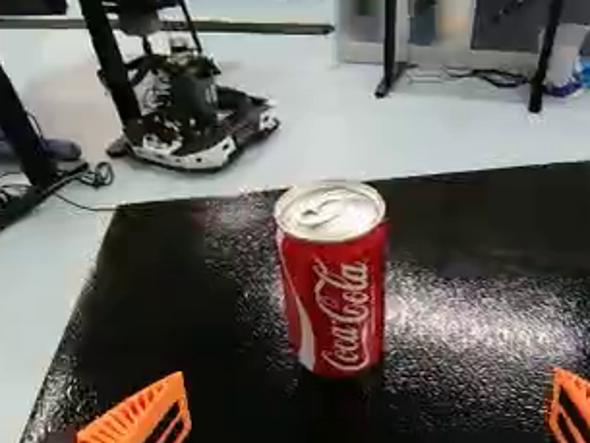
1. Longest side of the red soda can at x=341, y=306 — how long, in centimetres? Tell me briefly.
close to 11.2 cm
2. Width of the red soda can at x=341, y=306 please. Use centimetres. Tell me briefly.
5.4 cm or so.
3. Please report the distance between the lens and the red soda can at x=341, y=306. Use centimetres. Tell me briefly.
It's 23.7 cm away.
